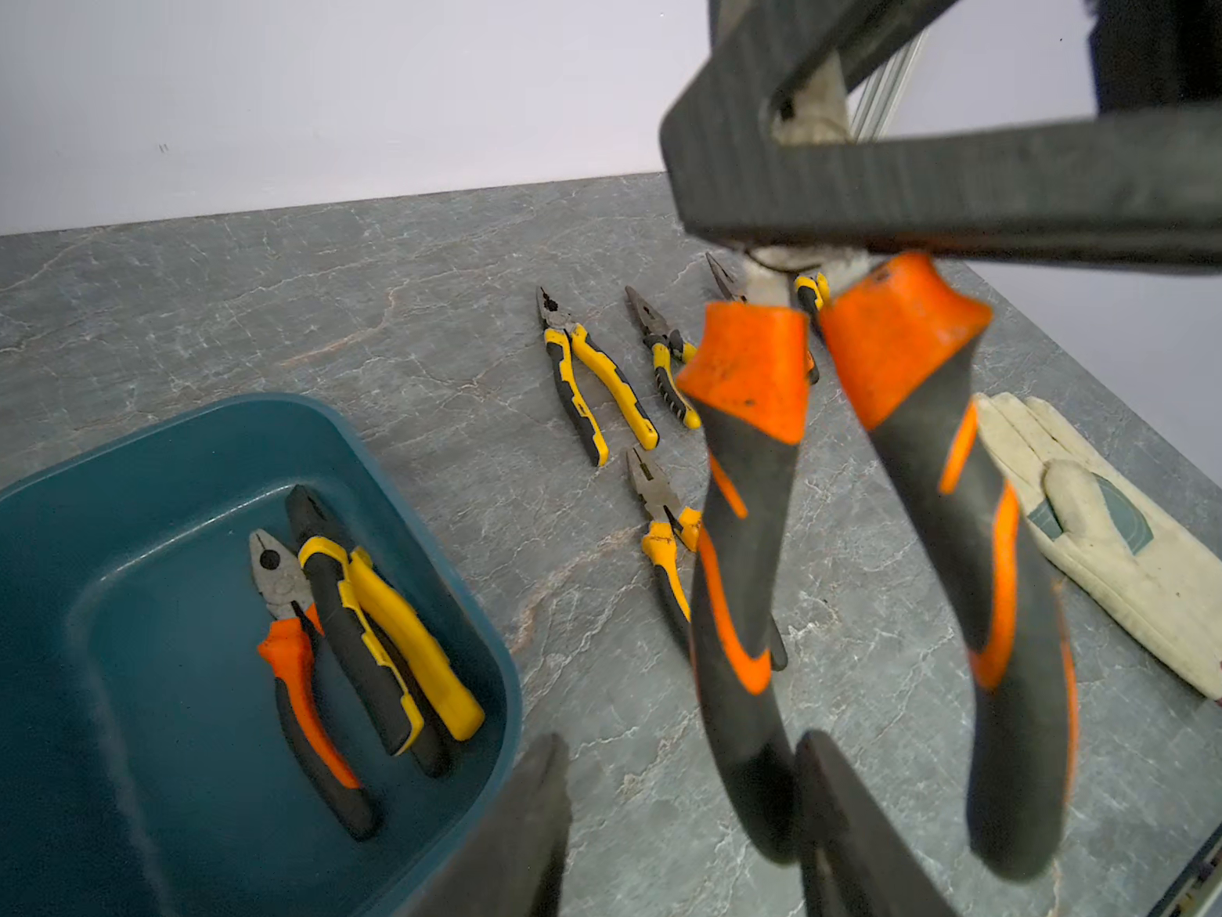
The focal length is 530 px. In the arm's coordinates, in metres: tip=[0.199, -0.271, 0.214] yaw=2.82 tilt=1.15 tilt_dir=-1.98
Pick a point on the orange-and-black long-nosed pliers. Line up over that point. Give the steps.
Orange-and-black long-nosed pliers: at (906, 327)
Spot straight below the gripper: (670, 761)
Gap right in the image ≈ 0.017 m
Gap up in the image ≈ 0.032 m
Image right, in the arm's axes = (cos(yaw), sin(yaw)) = (cos(2.82), sin(2.82)) = (-0.949, 0.316)
Image up, in the arm's axes = (-sin(yaw), cos(yaw)) = (-0.316, -0.949)
Move = gap right × image right + gap up × image up = 0.017 × (-0.949, 0.316) + 0.032 × (-0.316, -0.949) = (-0.026, -0.025) m
Target = tip + move = (0.199, -0.271) + (-0.026, -0.025) = (0.173, -0.296) m
Length of the move = √((-0.026)² + (-0.025)²) = 0.036 m
Lined up to begin with (within 0.02 m)? 0.036 ≥ 0.02, so no
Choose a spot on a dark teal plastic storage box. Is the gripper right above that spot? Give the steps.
Dark teal plastic storage box: at (138, 817)
Spot straight below the gripper: (670, 761)
Gap right in the image ≈ -0.196 m
Gap up in the image ≈ 0.013 m, ignoring height (the point only appears below the landing spot because of the viewpoint)
Image right, in the arm's axes = (cos(yaw), sin(yaw)) = (cos(2.82), sin(2.82)) = (-0.949, 0.316)
Image up, in the arm's axes = (-sin(yaw), cos(yaw)) = (-0.316, -0.949)
Move = gap right × image right + gap up × image up = -0.196 × (-0.949, 0.316) + 0.013 × (-0.316, -0.949) = (0.182, -0.074) m
Target = tip + move = (0.199, -0.271) + (0.182, -0.074) = (0.381, -0.345) m
Length of the move = √(0.182² + (-0.074)²) = 0.196 m
Lined up (within 0.02 m)? 0.196 ≥ 0.02, so no
